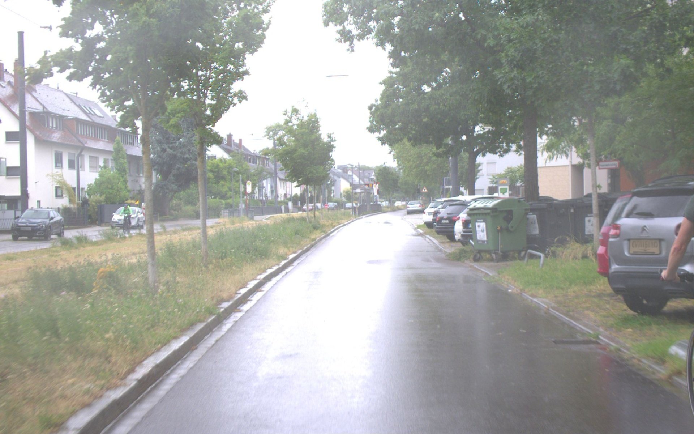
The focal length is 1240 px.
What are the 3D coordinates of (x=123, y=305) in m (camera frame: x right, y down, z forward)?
(-2.47, 1.02, 13.79)

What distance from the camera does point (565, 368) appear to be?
37.2ft

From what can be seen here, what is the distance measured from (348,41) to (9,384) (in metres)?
25.2

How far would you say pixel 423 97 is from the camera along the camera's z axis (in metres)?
54.7

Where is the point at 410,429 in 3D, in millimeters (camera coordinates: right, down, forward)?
(434, 1429, 8224)

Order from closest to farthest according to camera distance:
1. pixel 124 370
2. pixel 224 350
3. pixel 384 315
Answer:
1. pixel 124 370
2. pixel 224 350
3. pixel 384 315

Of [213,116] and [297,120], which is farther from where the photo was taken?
[297,120]

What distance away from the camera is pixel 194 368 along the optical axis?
11.1 metres

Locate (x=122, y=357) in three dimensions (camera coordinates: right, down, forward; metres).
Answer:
(-1.91, 1.23, 10.65)

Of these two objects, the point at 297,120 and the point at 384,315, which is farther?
the point at 297,120

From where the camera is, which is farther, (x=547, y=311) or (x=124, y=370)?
(x=547, y=311)

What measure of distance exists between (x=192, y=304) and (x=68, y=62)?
4784 millimetres

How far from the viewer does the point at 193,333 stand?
42.6 feet

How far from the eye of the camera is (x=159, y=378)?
32.7 ft

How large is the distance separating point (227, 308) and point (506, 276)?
929 centimetres

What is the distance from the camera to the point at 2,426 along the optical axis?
765cm

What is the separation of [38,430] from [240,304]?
901 centimetres

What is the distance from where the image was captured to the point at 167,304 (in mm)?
14582

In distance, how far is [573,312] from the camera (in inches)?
638

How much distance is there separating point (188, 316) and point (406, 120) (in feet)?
142

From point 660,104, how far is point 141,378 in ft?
112

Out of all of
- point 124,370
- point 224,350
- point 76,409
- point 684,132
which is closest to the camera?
point 76,409

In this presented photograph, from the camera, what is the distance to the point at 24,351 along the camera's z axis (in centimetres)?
1053
